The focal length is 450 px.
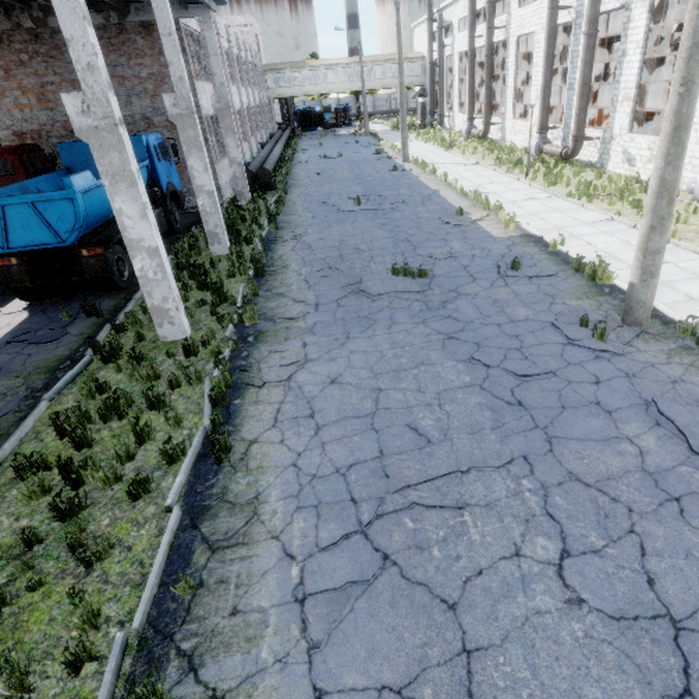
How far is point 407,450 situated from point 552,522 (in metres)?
2.06

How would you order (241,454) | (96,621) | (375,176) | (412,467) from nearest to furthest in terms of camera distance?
(96,621), (412,467), (241,454), (375,176)

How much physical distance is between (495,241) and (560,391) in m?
7.90

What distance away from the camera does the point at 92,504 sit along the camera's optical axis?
628cm

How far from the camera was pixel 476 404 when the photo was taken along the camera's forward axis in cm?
701

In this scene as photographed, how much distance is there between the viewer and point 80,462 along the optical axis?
7.04 meters

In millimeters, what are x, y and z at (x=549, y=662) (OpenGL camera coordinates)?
(1769, -2739, -3922)

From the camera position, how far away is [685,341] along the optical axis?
7760 millimetres

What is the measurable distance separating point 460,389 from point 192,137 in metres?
11.4

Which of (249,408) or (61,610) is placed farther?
(249,408)

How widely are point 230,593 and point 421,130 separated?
4866 centimetres

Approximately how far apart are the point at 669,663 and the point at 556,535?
1385 millimetres

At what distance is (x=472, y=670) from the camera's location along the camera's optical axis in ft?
13.0

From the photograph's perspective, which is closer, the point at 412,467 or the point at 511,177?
the point at 412,467

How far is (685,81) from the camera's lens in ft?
20.5

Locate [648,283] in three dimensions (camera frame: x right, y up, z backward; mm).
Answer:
(5600, 1247, -7883)

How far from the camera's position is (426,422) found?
6801 millimetres

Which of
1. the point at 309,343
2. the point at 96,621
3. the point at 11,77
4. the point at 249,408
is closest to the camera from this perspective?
the point at 96,621

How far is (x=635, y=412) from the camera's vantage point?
20.9ft

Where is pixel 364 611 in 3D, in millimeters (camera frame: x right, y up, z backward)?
(163, -2587, -4539)

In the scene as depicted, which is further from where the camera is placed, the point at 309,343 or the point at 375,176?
the point at 375,176

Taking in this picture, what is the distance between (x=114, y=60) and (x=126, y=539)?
20.6 meters

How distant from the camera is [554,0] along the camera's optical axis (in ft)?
71.3
